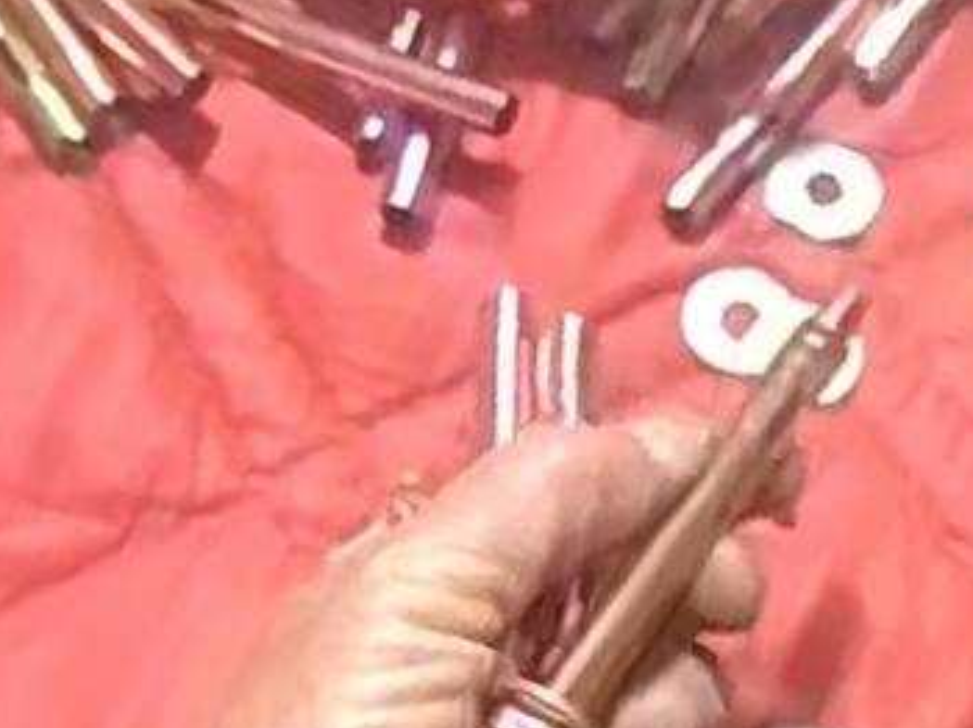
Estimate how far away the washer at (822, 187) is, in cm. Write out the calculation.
Endpoints: (761, 193), (884, 193)
Actual size ≈ 2.5 cm
Apparent size = 884 - 761 = 123 px
Focal length ≈ 2190 px
Depth = focal length × actual size / apparent size = 2190 × 2.5 / 123 = 44.5 cm
